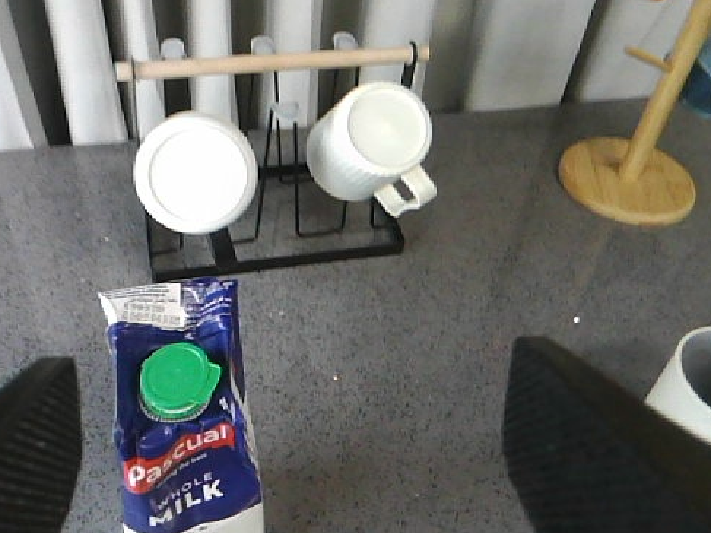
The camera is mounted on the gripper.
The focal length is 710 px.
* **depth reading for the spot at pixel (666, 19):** 80 cm
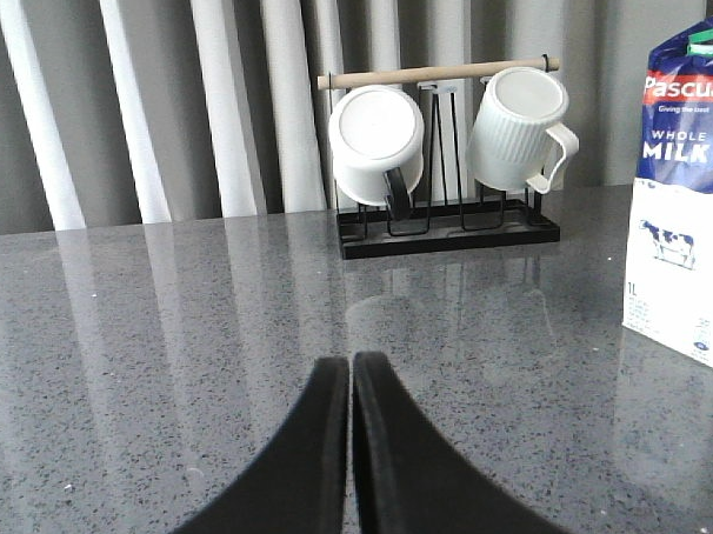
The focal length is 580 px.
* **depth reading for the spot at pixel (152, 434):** 34 cm
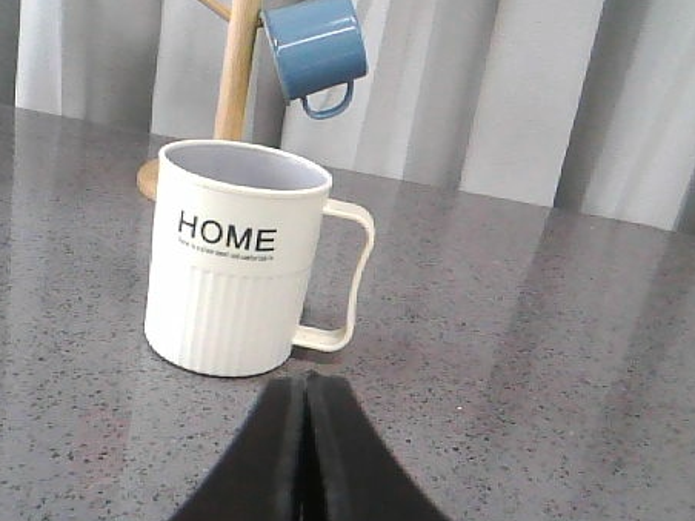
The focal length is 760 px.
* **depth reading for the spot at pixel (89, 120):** 77 cm
